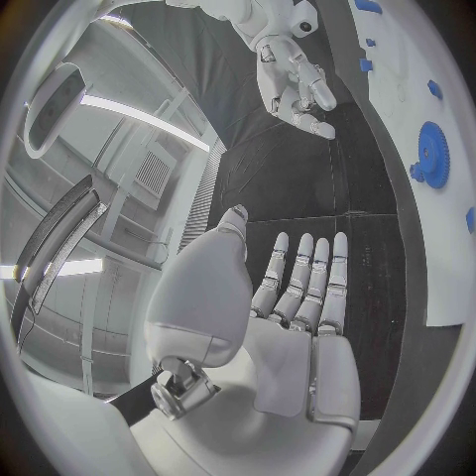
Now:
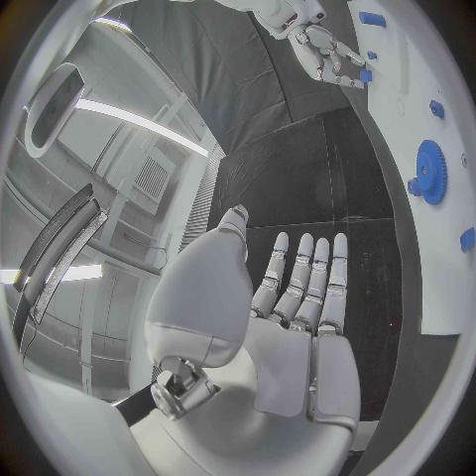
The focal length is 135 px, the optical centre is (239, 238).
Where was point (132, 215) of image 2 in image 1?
[133, 210]
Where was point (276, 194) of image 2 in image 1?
[277, 189]
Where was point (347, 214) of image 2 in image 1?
[349, 209]
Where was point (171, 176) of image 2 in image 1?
[172, 171]
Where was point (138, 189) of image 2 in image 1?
[139, 184]
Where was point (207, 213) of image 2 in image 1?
[208, 208]
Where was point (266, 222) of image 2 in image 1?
[267, 217]
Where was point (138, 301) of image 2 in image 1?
[139, 296]
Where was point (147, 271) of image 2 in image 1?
[148, 266]
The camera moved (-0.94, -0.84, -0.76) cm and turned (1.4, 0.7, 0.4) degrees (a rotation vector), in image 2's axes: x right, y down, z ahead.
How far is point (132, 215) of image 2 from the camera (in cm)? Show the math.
Same point in image 1: (133, 210)
Lens distortion: too large to triangulate
Depth by eye ~ 184.2 cm
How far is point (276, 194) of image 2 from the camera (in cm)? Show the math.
Same point in image 1: (277, 189)
Lens distortion: too large to triangulate
Depth by eye ~ 89.9 cm
